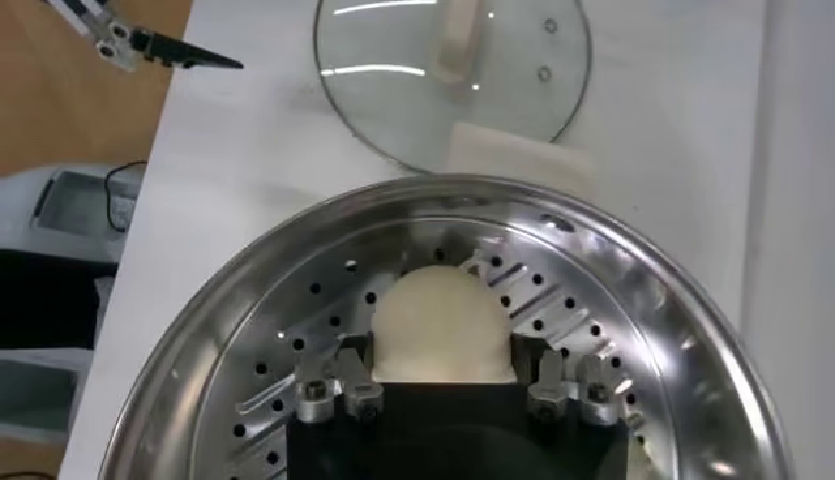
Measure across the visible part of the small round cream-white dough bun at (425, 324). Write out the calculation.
Physical size ≈ 7.5 cm
Edges: (371, 324), (509, 324)
Size in pixels = 509 - 371 = 138 px
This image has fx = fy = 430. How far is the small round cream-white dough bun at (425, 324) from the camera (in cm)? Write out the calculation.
Distance = focal length * physical size / size in pixels = 430 * 7.5 / 138 = 23.4 cm
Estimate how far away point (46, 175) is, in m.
0.935
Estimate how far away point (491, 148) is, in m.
0.230
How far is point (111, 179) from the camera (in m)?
0.958
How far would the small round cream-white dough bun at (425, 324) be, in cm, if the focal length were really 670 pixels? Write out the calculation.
Distance = focal length * physical size / size in pixels = 670 * 7.5 / 138 = 36.4 cm
